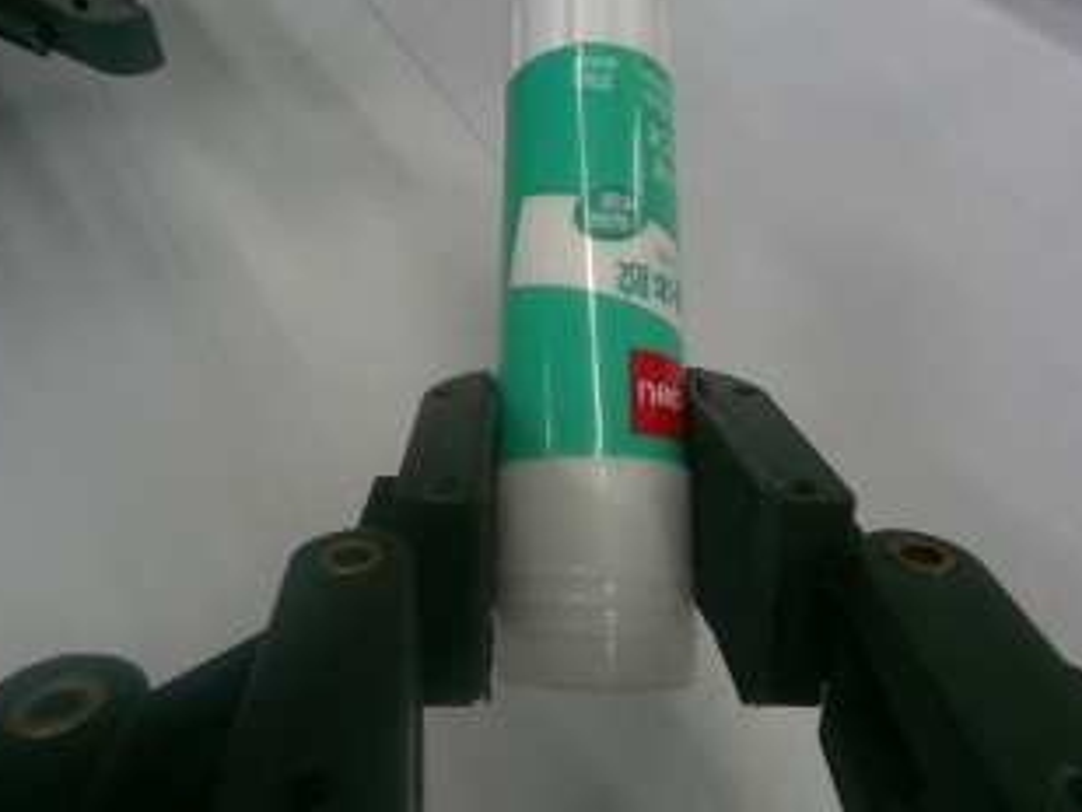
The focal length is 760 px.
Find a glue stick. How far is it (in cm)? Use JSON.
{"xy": [597, 621], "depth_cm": 7.5}
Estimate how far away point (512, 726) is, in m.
0.153
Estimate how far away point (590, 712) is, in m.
0.151
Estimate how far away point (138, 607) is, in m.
0.180
